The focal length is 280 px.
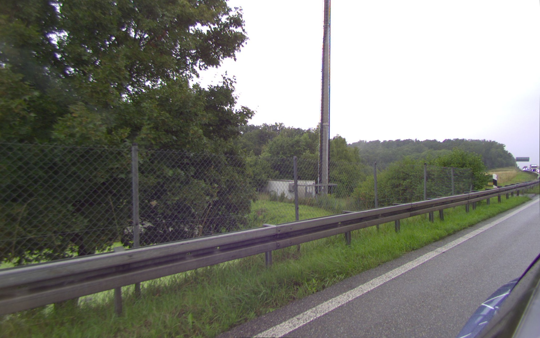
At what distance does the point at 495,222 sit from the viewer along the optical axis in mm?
7759

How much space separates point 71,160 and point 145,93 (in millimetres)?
1399

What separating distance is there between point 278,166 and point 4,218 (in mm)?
45872

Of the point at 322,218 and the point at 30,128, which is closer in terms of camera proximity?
the point at 30,128

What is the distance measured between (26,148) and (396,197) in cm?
1781

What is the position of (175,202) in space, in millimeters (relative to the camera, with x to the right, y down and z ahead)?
(-1384, 544, 4251)

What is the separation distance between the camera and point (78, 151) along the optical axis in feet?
11.1

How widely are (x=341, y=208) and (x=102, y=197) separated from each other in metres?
26.3

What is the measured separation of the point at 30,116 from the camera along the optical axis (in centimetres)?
318

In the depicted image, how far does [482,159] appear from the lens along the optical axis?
12.6 meters

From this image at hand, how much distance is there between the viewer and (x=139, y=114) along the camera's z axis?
428 cm

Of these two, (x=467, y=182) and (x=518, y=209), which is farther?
(x=467, y=182)

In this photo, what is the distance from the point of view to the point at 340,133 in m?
66.7

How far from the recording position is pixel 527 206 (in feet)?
36.3

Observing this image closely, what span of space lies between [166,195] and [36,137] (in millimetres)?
1717

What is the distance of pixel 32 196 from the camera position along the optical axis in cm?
418

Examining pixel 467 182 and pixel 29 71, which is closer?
pixel 29 71

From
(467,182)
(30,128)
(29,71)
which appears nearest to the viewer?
(30,128)

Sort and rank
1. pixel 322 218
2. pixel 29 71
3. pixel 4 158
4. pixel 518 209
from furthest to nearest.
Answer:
pixel 322 218 → pixel 518 209 → pixel 29 71 → pixel 4 158

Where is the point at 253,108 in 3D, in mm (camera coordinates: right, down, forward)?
(-322, -1367, 6965)

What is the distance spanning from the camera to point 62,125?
3.22 m

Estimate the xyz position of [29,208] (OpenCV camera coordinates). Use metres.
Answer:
(-3.37, 0.58, 3.98)

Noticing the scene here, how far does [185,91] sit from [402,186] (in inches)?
602
